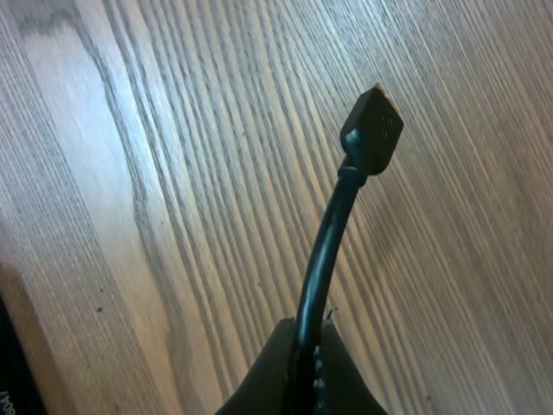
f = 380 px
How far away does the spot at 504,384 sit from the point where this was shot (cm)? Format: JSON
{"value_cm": 17.6}
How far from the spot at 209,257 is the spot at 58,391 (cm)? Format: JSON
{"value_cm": 13.9}
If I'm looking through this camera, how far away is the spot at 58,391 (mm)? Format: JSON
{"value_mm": 248}
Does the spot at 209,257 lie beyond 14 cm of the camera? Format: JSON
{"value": true}
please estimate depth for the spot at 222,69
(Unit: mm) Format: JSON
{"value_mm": 206}
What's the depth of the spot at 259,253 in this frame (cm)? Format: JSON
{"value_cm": 20.7}
